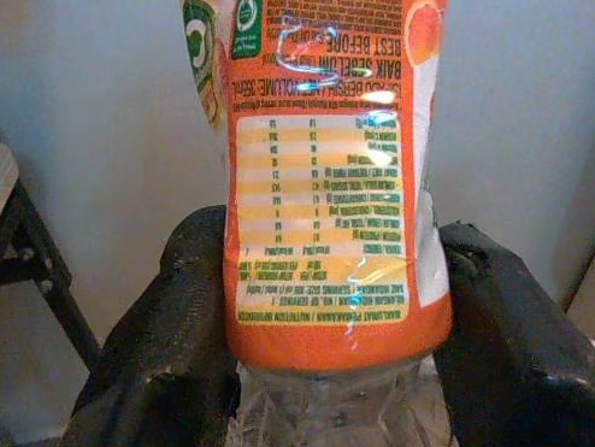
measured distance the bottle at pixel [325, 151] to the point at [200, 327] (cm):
3
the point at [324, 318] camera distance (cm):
7
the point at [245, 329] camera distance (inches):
3
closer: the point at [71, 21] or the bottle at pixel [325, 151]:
bottle at pixel [325, 151]
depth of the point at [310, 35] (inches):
3
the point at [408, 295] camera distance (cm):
7
